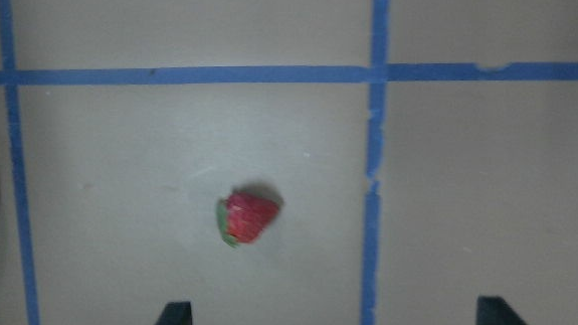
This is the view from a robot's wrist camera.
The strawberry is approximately 1.3 in in width.
